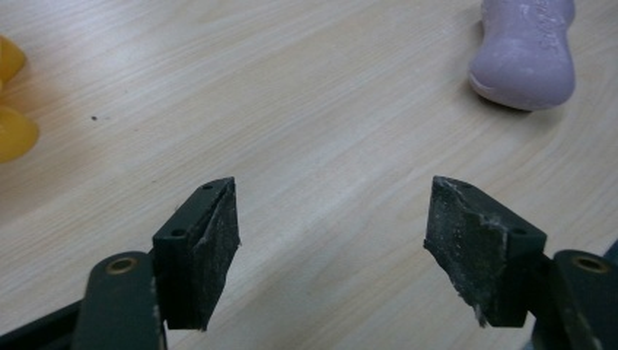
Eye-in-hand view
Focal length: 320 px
Is the distance from the camera to the point at (41, 308) smaller than the distance from the camera to the point at (395, 80)? Answer yes or no.
Answer:
yes
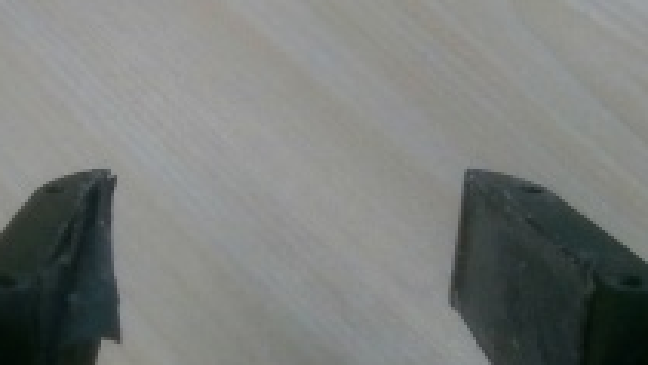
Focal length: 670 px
Is the distance from the camera to the point at (35, 360) smaller than the distance from the camera to the point at (637, 108)? Answer yes or no.
Answer:
yes
